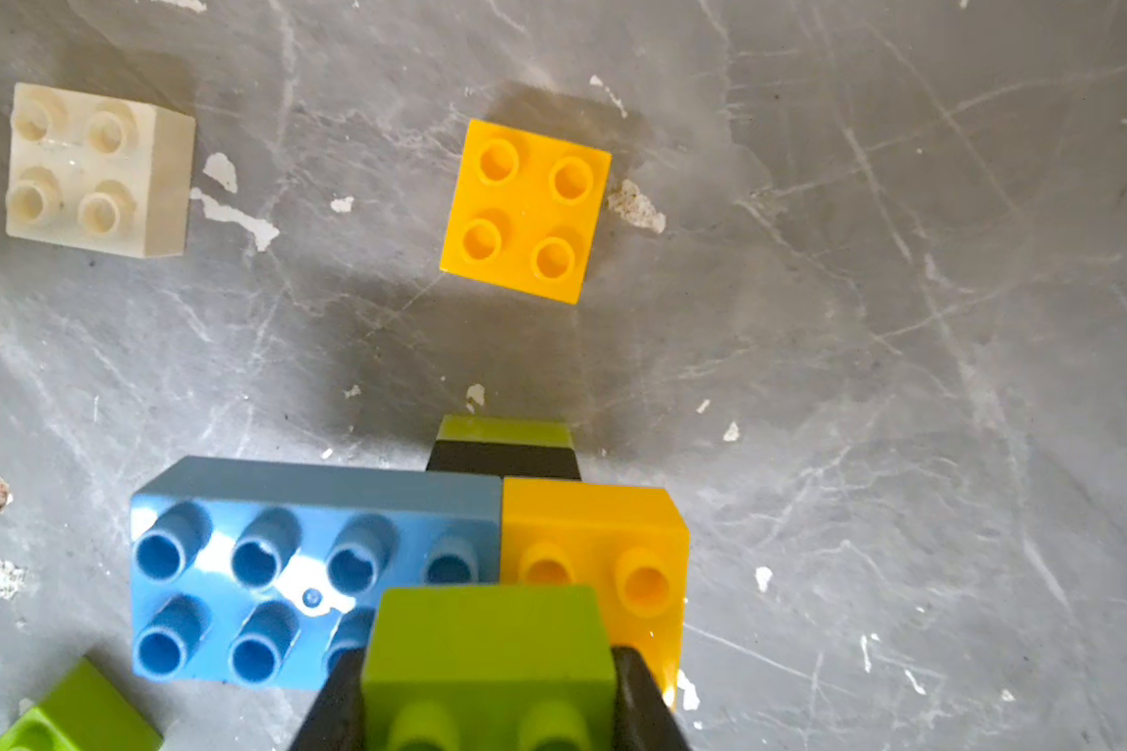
the yellow lego brick at pixel column 526, row 208 est. width: 3.1 cm
more distant of the blue brick at pixel column 271, row 552 / the yellow lego brick at pixel column 526, row 208: the yellow lego brick
